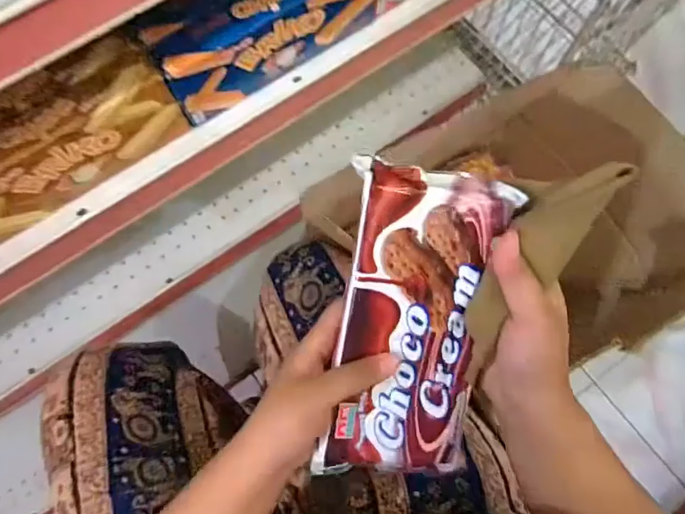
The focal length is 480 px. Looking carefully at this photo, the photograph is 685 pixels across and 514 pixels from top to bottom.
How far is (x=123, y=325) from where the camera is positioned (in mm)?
647

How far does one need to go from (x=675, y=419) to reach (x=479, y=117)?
0.784 meters

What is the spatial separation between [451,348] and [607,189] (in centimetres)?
13.8

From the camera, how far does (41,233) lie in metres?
0.433

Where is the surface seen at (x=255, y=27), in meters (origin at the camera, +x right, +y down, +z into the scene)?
(-0.073, -0.194, 0.409)

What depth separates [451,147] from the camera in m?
0.858

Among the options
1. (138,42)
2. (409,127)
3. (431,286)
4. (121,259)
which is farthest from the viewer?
(409,127)

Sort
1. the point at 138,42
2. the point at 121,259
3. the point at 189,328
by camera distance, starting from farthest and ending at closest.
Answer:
1. the point at 189,328
2. the point at 121,259
3. the point at 138,42

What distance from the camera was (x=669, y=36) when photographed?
1.326m

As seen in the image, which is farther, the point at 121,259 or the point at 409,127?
the point at 409,127

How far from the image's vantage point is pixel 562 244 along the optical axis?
293mm

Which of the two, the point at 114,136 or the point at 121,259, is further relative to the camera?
the point at 121,259

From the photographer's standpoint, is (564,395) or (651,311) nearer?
(564,395)

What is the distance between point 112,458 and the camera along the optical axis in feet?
1.488

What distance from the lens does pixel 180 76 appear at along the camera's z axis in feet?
1.294

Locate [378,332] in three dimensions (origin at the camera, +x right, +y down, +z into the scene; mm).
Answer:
(24, 51, 320)

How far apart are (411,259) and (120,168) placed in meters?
0.294

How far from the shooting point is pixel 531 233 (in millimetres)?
297

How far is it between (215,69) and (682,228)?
65.5 centimetres

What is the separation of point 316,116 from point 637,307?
0.593 meters

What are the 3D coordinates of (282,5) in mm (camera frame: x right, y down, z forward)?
(-51, -213, 408)

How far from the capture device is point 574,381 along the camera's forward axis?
102.9cm

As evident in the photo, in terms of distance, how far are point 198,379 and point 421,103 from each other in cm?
51.1
